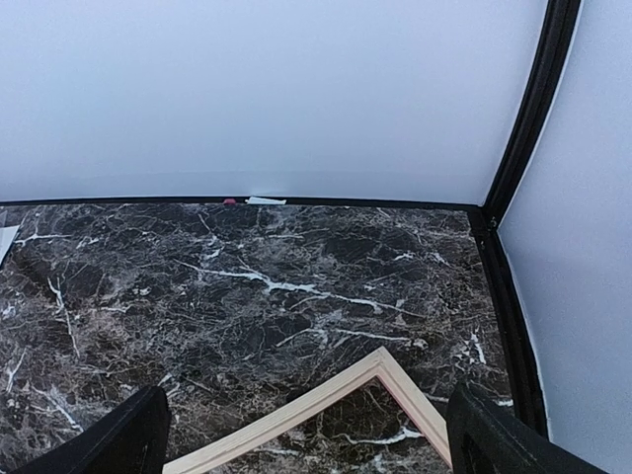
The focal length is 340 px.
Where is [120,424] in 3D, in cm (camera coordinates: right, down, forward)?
(-4.8, 4.8, 7.0)

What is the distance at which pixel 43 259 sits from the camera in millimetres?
448

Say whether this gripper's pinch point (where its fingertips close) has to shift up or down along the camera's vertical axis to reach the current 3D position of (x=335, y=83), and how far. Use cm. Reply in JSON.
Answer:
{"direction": "up", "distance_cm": 24.5}

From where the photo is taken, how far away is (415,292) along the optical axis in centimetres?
39.5

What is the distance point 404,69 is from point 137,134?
395 millimetres

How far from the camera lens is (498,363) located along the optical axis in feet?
1.062

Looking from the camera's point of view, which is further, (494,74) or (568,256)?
(494,74)

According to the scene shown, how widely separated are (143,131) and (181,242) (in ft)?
0.597

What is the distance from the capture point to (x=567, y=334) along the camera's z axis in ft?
1.003

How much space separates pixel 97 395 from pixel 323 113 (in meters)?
0.451

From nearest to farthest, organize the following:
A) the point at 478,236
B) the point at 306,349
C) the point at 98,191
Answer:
the point at 306,349 < the point at 478,236 < the point at 98,191

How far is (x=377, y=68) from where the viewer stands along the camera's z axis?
37.3 cm

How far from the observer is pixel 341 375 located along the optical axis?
12.35 inches

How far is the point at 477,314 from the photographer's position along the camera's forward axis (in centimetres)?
36.8

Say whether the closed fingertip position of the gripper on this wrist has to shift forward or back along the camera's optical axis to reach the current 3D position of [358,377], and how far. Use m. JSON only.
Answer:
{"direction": "forward", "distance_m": 0.222}

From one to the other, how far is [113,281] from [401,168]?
1.466 ft

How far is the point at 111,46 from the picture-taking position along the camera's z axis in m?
0.355

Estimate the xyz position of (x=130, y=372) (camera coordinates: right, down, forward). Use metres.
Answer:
(-0.202, 0.155, 0.332)

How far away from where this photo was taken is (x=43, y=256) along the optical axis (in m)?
0.451

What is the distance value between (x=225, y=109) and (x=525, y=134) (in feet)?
1.376

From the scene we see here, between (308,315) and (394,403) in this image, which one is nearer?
(394,403)

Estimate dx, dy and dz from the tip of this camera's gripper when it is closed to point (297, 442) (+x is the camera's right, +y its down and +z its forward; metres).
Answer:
(-0.009, 0.145, 0.192)

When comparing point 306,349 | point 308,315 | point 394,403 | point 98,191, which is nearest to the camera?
point 394,403

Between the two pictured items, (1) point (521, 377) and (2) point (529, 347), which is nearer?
(1) point (521, 377)

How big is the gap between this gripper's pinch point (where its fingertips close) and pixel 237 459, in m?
0.251

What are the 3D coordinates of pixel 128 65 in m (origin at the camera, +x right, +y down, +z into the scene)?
(-0.243, -0.235, 0.378)

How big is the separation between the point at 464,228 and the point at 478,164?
10.3 centimetres
